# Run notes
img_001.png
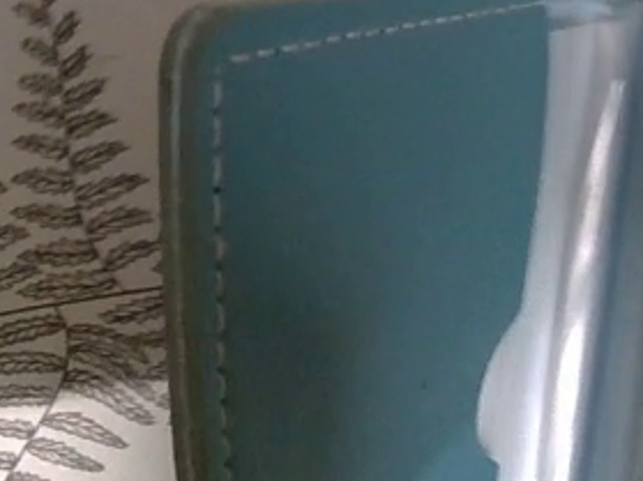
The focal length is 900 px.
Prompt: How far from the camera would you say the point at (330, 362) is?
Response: Estimated at 4 inches.

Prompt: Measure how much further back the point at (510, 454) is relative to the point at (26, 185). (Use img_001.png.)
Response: Approximately 1 inch.

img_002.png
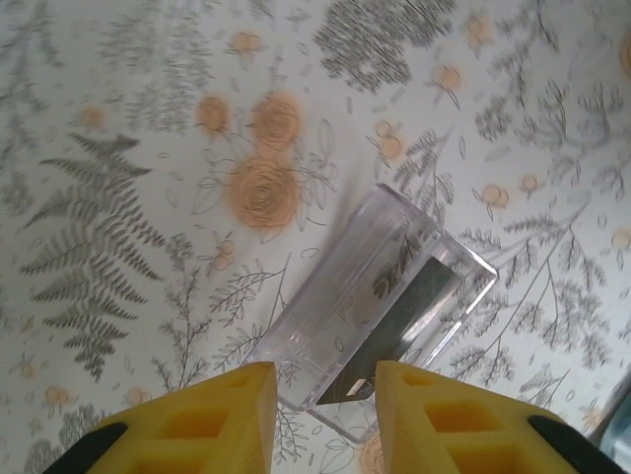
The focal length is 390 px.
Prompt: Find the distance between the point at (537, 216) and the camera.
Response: Roughly 8 inches from the viewpoint.

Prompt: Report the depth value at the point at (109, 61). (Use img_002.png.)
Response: Approximately 9 inches.

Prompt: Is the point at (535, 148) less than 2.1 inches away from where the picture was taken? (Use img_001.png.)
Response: No

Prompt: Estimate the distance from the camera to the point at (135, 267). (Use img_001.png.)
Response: Looks like 4 inches.

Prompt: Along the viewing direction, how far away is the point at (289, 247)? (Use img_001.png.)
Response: Roughly 4 inches.

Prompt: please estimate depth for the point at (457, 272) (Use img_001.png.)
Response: 5 inches, roughly.

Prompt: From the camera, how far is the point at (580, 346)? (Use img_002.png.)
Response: 8 inches.

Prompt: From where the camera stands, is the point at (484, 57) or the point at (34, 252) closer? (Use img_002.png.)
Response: The point at (484, 57) is nearer.

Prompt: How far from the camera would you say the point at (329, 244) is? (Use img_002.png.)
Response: Around 9 inches.

